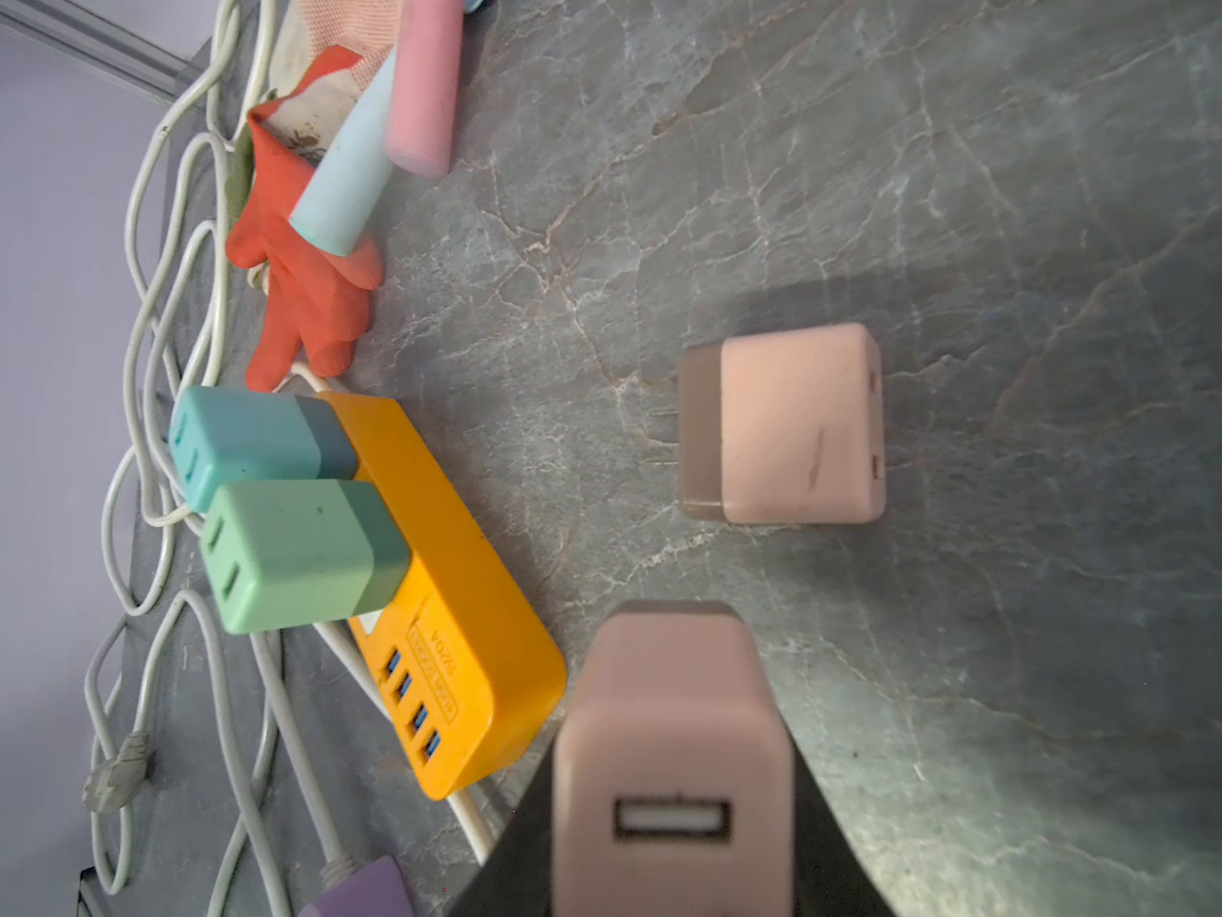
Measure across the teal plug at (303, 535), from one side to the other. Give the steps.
Actual size ~ 4.3 cm
Edges: (296, 480), (316, 622)
Size in the image = sqrt((316 - 296)**2 + (622 - 480)**2) = 143 px
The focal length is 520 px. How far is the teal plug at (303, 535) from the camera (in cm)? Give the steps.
Depth = focal length * actual size / size in the image = 520 * 4.3 / 143 = 15.6 cm
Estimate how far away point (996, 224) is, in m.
0.117
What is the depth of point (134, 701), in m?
0.439
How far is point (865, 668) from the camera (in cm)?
12.5
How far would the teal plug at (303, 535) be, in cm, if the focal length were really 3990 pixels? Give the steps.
Depth = focal length * actual size / size in the image = 3990 * 4.3 / 143 = 120.0 cm
